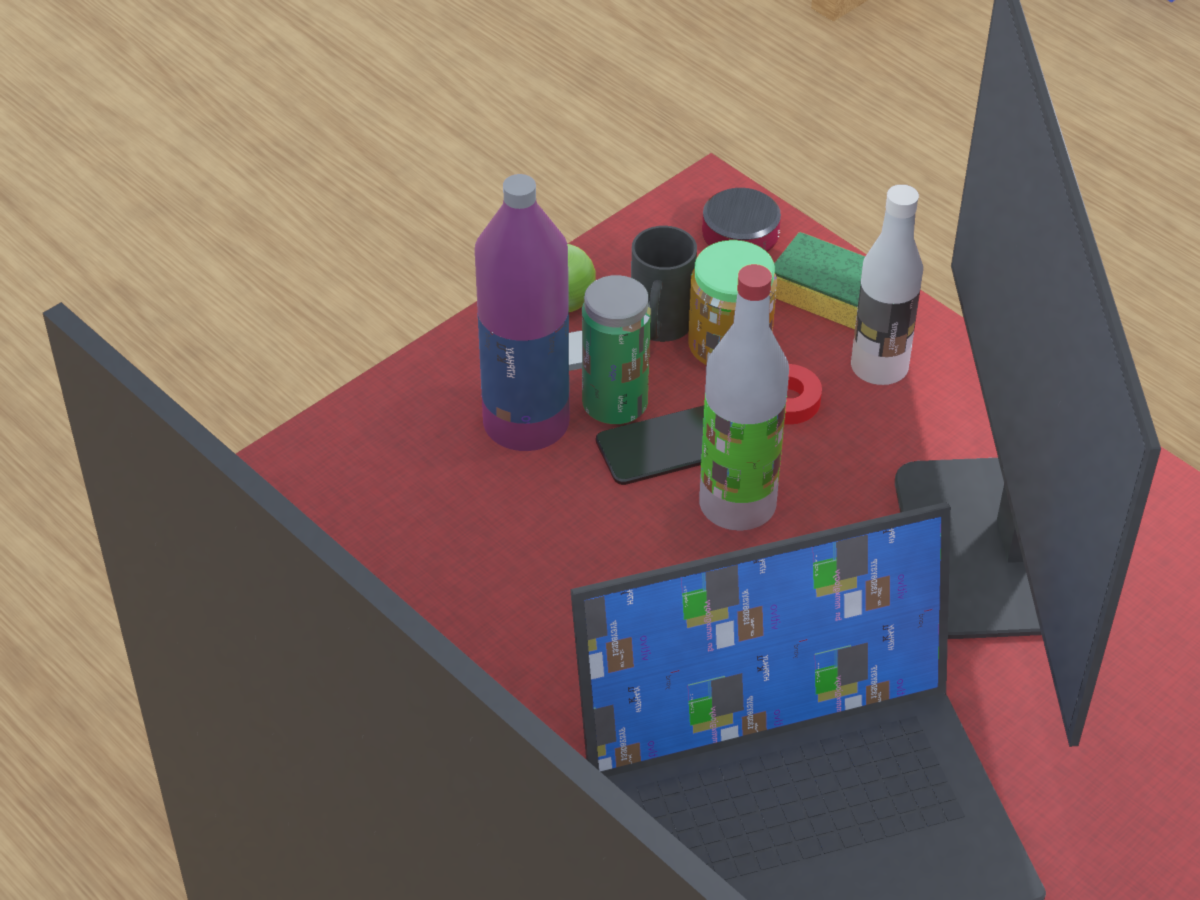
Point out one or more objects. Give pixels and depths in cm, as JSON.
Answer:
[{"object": "laptop", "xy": [800, 717], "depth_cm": 198.2}, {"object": "mug", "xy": [665, 278], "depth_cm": 227.4}]

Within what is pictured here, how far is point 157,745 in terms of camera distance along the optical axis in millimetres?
2398

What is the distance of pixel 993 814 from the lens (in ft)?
6.327

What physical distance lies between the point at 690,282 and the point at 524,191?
0.320 m

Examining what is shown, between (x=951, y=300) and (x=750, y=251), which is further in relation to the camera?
(x=951, y=300)

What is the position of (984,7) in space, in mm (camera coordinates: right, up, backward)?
(730, 840, -4228)

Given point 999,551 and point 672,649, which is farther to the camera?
point 999,551

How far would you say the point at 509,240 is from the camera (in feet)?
6.731

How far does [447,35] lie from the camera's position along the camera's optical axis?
13.651 ft

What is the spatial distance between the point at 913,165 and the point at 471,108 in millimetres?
797

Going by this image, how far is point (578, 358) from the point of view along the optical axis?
232.2cm

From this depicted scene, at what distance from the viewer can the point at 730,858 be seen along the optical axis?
189.7 cm

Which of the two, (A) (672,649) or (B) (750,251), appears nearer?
(A) (672,649)

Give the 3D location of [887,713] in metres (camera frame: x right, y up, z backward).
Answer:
(0.258, -0.237, -2.001)

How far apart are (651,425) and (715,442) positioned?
168 millimetres

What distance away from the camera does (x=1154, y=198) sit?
12.646ft

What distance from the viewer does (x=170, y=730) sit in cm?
233.0

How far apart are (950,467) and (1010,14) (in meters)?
0.465
